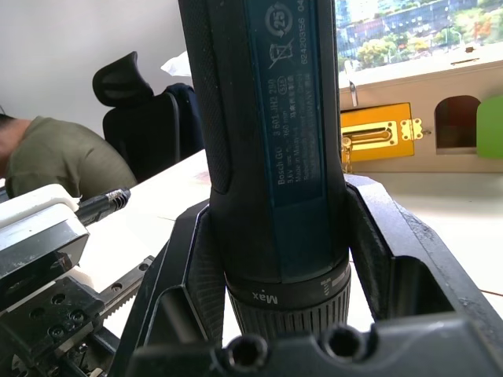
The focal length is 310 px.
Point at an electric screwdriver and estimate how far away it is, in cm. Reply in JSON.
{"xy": [262, 55], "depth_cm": 6.1}
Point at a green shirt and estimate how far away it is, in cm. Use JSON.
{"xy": [60, 152], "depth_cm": 81.8}
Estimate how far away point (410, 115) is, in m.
0.313
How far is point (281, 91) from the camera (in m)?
0.063
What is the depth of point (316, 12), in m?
0.061
